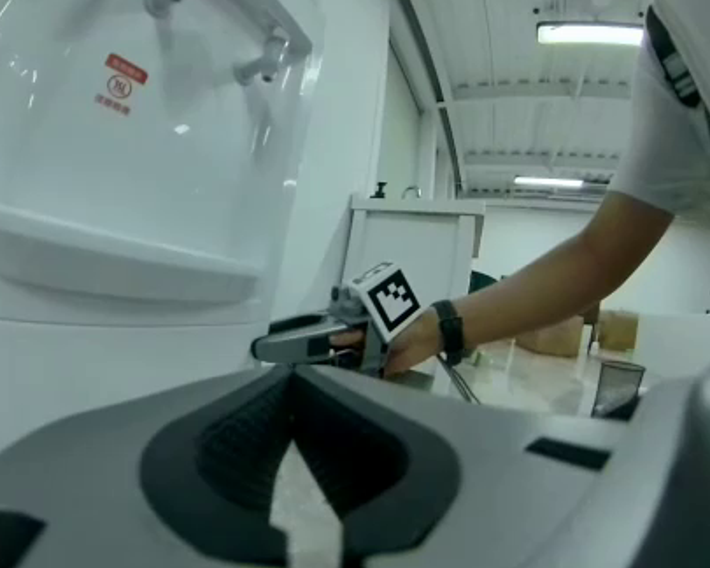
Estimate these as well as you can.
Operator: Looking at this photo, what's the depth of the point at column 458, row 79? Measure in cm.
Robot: I'd estimate 248 centimeters.
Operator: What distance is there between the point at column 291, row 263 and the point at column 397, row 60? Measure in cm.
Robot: approx 243 centimeters
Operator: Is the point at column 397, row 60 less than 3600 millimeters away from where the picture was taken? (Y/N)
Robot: Y
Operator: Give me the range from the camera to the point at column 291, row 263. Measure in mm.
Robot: 762 millimeters.
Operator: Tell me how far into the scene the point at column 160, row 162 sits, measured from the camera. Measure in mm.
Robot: Close to 156 millimeters.
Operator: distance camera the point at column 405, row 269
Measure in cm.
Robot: Depth: 98 centimeters.
